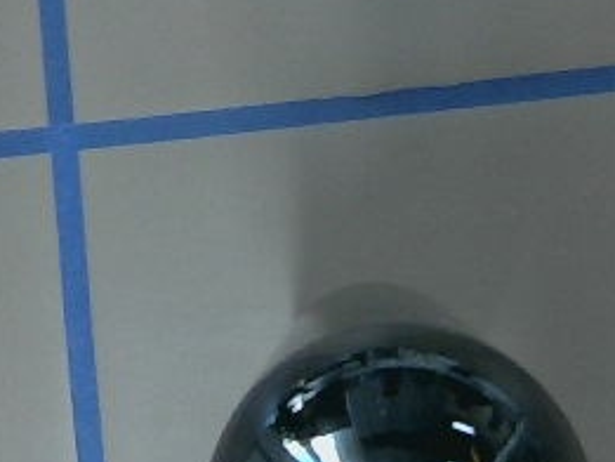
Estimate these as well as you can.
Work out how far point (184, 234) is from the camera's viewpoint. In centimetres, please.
Approx. 41.5 centimeters
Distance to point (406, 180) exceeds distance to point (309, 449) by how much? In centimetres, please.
Approx. 22.6 centimeters
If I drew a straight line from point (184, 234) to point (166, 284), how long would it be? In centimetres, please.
Approx. 2.0 centimeters
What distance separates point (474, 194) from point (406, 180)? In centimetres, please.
Approx. 2.6 centimeters
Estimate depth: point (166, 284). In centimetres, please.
Approx. 41.5 centimeters
